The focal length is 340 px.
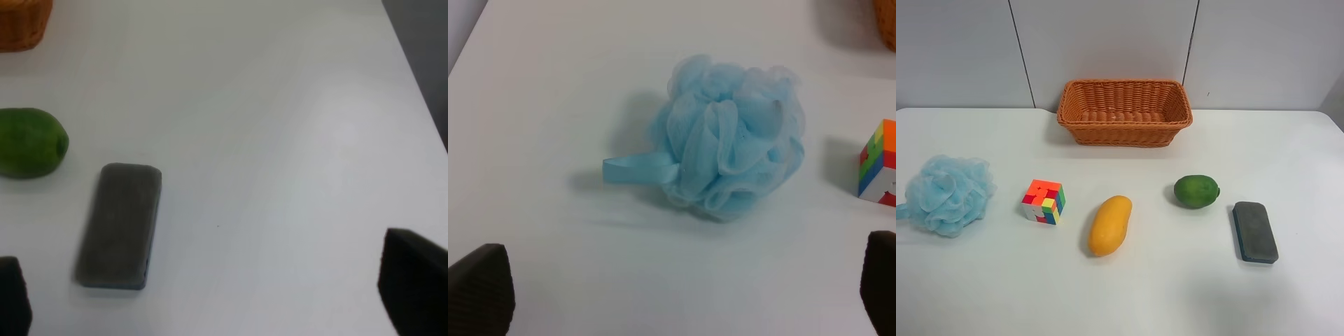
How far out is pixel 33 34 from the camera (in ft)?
1.237
